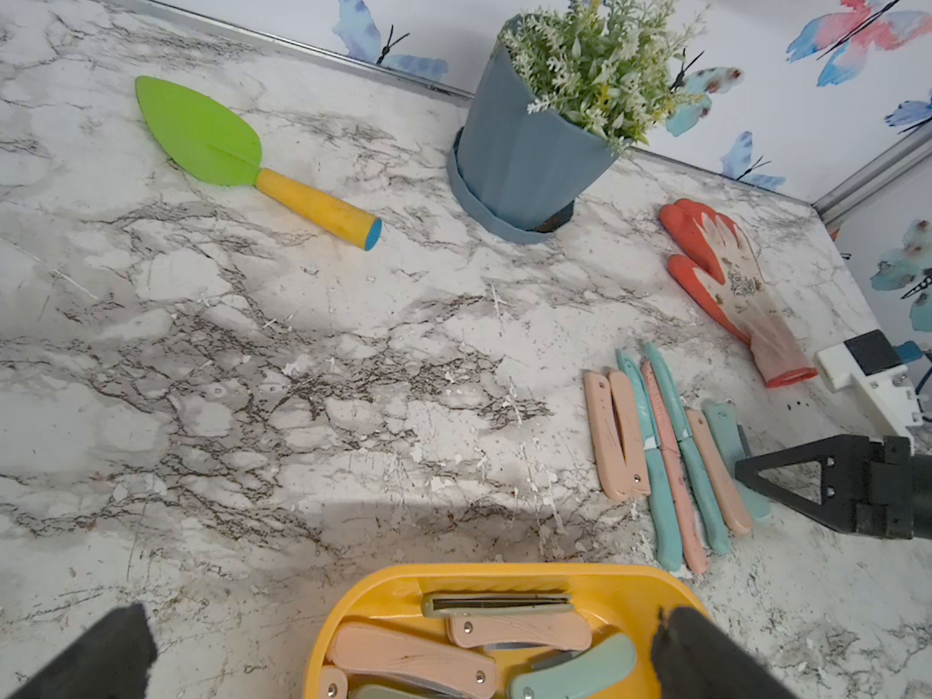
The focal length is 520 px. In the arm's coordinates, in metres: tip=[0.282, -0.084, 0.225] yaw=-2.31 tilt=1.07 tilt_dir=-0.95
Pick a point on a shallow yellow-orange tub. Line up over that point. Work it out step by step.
Shallow yellow-orange tub: pixel (619, 594)
Spot straight below the gripper: (243, 664)
Gap right in the picture ≈ 0.215 m
Gap up in the picture ≈ 0.033 m
Picture right, in the arm's axes = (cos(yaw), sin(yaw)) = (cos(-2.31), sin(-2.31)) = (-0.674, -0.739)
Picture up, in the arm's axes = (-sin(yaw), cos(yaw)) = (0.739, -0.674)
Move = gap right × picture right + gap up × picture up = 0.215 × (-0.674, -0.739) + 0.033 × (0.739, -0.674) = (-0.121, -0.181) m
New position = tip + move = (0.282, -0.084) + (-0.121, -0.181) = (0.161, -0.265) m
Length of the move = √((-0.121)² + (-0.181)²) = 0.218 m
Lined up before the move (within 0.02 m)? 0.218 ≥ 0.02, so no
